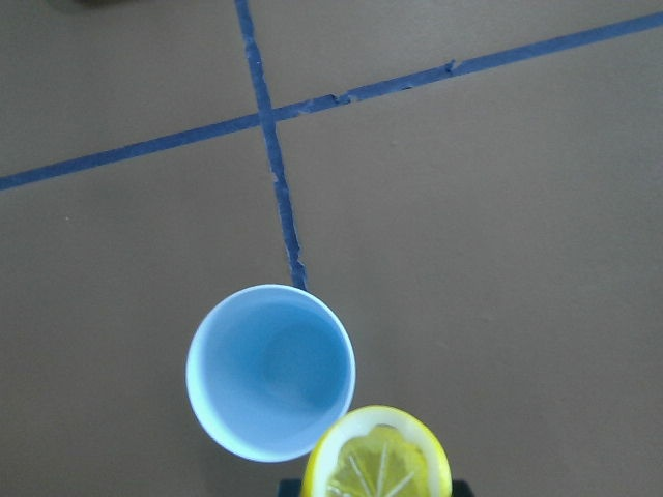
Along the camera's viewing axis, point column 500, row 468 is 27.3 cm out.
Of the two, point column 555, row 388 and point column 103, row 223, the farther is point column 103, row 223.
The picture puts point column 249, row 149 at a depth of 32.8 cm.
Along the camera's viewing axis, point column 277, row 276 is 30.8 cm out.
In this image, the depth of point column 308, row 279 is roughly 30.6 cm.
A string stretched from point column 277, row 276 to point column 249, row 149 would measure 9.1 cm.
